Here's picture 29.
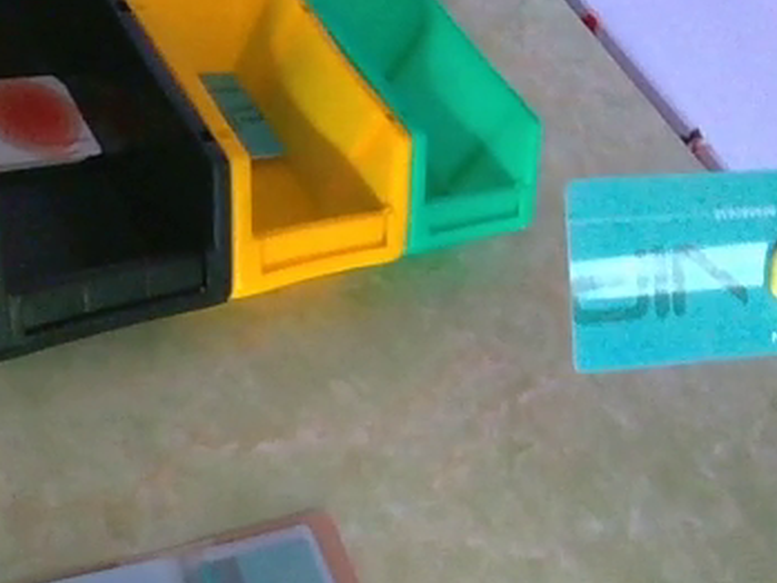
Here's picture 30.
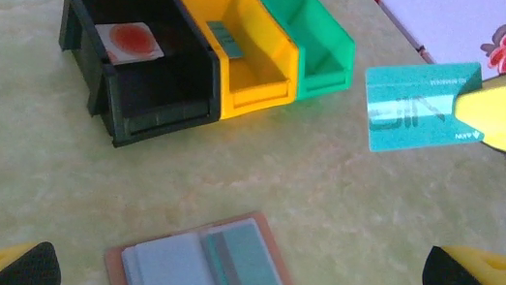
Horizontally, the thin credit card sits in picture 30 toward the right.
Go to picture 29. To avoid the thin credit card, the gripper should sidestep left.
